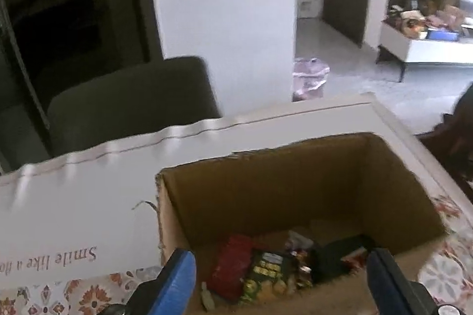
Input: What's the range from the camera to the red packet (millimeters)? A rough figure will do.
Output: 328
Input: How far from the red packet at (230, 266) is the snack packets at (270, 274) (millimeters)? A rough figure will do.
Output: 48
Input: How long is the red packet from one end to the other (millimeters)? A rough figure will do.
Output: 78
